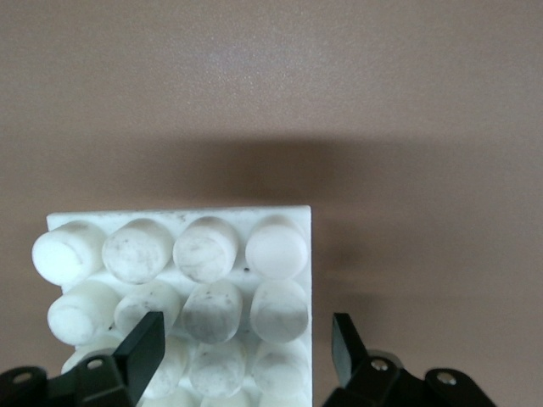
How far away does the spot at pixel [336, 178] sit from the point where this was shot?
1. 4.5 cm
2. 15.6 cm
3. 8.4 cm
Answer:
2
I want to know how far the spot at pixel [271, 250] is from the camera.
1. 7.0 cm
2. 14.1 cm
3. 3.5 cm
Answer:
2
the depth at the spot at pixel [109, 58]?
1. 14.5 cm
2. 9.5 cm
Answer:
1
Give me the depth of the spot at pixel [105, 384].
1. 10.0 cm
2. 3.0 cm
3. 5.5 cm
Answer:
1
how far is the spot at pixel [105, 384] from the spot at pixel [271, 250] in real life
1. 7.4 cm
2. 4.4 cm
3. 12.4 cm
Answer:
1
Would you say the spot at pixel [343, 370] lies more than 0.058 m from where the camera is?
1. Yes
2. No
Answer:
1
